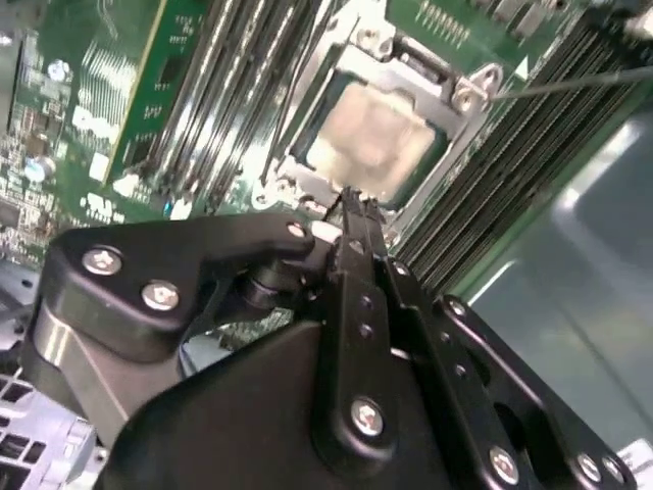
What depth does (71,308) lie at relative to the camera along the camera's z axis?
6.5cm

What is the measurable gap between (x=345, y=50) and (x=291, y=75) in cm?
2.3

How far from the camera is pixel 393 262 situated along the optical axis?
132 millimetres

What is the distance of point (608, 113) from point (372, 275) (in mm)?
132

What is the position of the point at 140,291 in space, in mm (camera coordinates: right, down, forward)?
(-31, 8, 68)

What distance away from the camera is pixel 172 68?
0.143 meters

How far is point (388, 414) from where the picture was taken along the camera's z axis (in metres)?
0.065

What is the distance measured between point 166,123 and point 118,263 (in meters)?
0.110

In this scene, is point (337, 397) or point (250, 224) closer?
point (337, 397)

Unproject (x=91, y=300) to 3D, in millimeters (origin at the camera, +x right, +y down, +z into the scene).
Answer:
(-37, 9, 64)

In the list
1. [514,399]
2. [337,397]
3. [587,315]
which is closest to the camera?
[337,397]

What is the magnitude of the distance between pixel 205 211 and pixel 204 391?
5.08 inches

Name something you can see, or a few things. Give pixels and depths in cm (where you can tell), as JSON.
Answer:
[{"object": "cpu cover", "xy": [409, 63], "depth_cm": 15.3}, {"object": "thin wire locking lever", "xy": [572, 83]}]

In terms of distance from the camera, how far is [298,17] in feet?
0.483

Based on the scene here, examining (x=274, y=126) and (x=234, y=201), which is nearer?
(x=274, y=126)

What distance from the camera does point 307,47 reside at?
0.501ft

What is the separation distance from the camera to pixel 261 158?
17.6 centimetres

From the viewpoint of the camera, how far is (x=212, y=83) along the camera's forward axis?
0.517 ft
